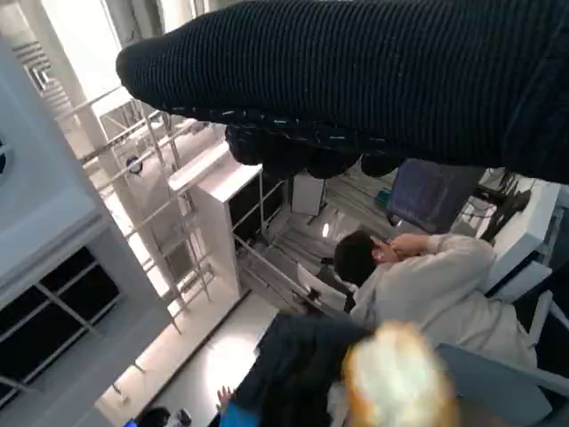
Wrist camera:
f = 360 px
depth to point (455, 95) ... 56 mm.
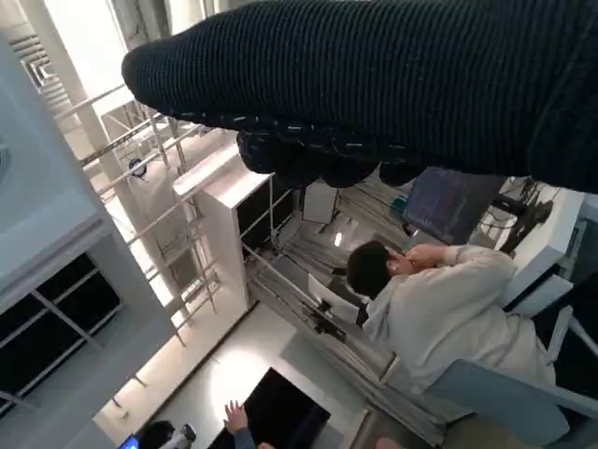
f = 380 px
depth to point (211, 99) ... 85 mm.
